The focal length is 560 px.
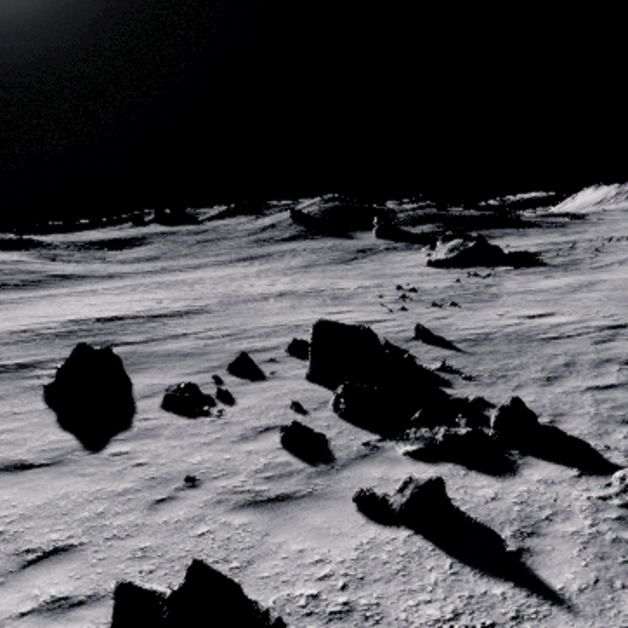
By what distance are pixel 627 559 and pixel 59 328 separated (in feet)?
78.9

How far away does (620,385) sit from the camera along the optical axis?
9.83m

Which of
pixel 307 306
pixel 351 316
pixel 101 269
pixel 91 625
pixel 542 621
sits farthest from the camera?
pixel 101 269

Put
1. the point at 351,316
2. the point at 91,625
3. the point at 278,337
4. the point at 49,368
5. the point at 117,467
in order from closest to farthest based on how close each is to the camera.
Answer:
the point at 91,625 → the point at 117,467 → the point at 49,368 → the point at 278,337 → the point at 351,316

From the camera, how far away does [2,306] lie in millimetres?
35380

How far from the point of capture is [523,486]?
603 centimetres

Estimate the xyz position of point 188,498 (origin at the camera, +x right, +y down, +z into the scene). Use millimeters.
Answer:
(-1487, 2230, 6535)

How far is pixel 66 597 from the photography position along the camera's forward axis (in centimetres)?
466

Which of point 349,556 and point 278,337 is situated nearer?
point 349,556

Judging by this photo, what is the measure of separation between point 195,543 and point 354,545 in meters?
1.62

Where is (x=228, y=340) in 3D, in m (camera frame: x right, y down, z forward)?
(-2.70, 0.99, 18.43)

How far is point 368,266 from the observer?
49.2 m

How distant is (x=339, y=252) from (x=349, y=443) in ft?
192

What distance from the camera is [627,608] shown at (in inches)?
148

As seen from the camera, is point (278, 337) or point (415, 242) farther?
point (415, 242)

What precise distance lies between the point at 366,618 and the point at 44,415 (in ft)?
29.9

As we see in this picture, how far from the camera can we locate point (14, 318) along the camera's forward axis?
29.2 m

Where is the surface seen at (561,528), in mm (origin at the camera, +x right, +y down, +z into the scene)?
(2442, 2106, 5009)

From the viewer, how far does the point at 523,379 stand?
35.9ft

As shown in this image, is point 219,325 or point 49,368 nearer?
point 49,368

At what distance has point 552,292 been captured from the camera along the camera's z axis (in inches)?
910

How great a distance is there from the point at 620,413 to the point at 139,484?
287 inches

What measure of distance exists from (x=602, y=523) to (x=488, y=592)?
1.73 m
